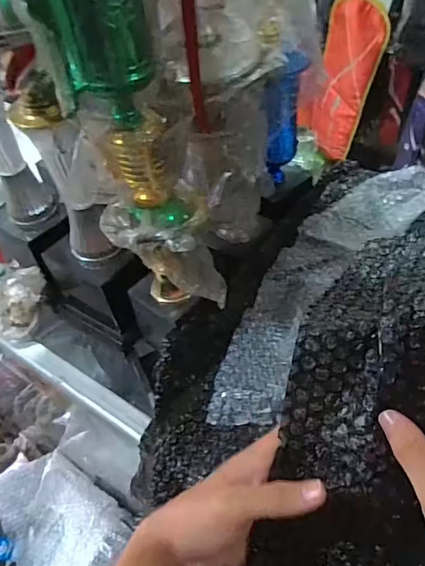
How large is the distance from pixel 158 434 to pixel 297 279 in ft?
0.79

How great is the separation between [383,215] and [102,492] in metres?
0.81

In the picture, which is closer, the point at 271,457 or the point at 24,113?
the point at 271,457

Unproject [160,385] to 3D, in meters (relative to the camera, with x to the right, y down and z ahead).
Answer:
(-0.053, 0.109, 0.520)

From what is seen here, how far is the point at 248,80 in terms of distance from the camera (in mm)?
436

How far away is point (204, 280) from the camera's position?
0.50 meters

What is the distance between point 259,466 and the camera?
0.33m

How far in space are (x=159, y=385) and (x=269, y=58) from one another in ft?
1.10

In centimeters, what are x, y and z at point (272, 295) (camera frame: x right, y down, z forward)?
(7.2, 1.6, 58.4)

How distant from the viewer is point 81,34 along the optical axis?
1.145ft

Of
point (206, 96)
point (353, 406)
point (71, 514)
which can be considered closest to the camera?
point (353, 406)

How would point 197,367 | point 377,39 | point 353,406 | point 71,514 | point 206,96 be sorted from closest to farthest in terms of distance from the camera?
point 353,406, point 206,96, point 197,367, point 71,514, point 377,39

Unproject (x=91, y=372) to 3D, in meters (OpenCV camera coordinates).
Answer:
(-0.200, 0.153, 0.840)

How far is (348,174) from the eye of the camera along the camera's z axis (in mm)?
732

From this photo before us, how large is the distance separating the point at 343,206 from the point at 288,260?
0.372 feet

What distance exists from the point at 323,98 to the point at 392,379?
73.98 inches

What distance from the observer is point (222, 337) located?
0.56 metres

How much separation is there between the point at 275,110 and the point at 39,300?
38.0cm

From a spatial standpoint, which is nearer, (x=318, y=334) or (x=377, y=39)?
(x=318, y=334)

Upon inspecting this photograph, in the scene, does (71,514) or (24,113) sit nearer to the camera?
(24,113)

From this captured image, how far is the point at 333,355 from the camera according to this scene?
1.079ft

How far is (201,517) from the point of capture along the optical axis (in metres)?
0.31

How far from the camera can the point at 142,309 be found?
0.57 m
